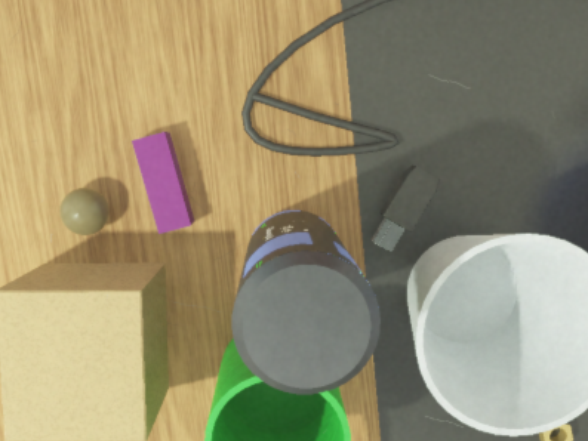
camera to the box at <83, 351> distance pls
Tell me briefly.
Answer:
I'd estimate 28.5 centimeters.
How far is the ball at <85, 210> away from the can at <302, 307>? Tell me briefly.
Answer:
approx 15.4 centimeters
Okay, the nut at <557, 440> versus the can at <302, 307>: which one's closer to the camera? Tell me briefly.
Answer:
It looks like the can is nearer.
